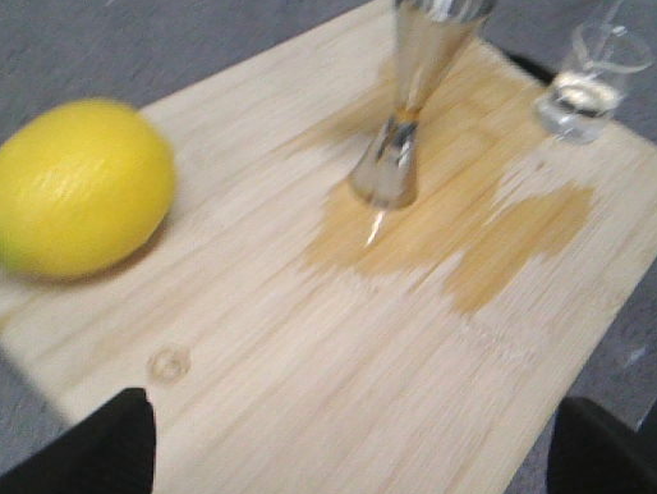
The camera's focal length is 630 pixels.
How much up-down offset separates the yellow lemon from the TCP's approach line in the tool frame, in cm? Up by 1.1 cm
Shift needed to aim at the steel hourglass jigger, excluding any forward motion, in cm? Right by 3.3 cm / up by 5.8 cm
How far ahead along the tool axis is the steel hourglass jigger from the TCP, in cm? About 19.8 cm
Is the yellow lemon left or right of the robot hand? Left
